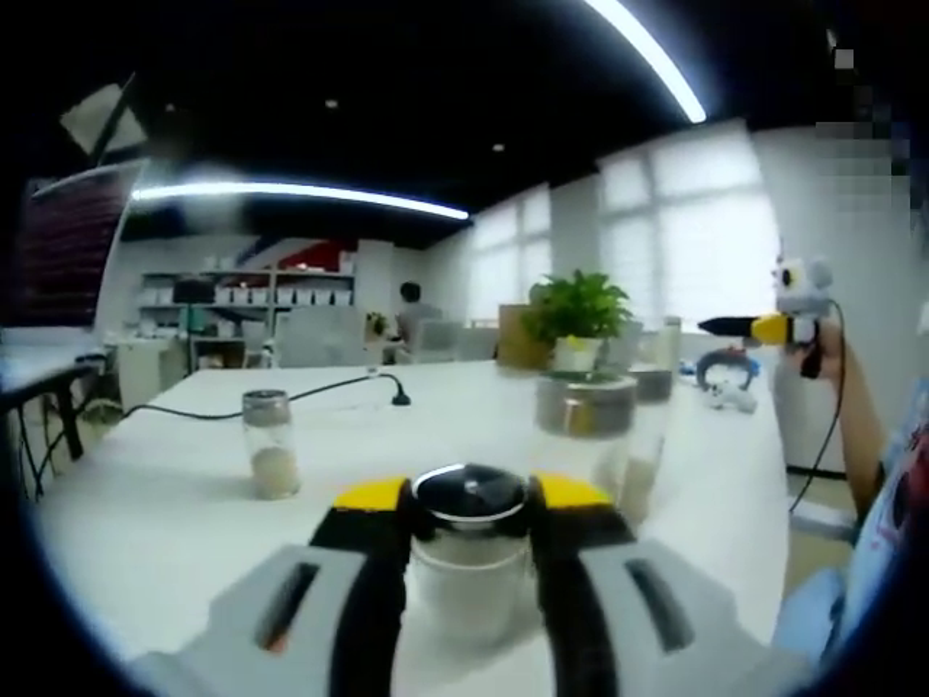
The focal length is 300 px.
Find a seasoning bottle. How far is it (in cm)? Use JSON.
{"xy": [266, 407], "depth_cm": 20.1}
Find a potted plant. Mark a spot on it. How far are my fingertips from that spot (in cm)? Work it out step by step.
Where the fingertips would meet: pixel (466, 461), depth ≈ 12.4 cm
Potted plant: pixel (578, 311), depth ≈ 95.7 cm
Forward = object depth - fingertip depth = 95.7 - 12.4 = 83.3 cm
Right of the fingertips ≈ 35.1 cm
Down from the fingertips ≈ -16.0 cm
Total distance = √(forward² + right² + down²) = √(83.3² + 35.1² + (-16.0)²) = 91.8 cm
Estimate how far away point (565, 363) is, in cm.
94.9
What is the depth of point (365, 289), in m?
4.98
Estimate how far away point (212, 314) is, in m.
3.62
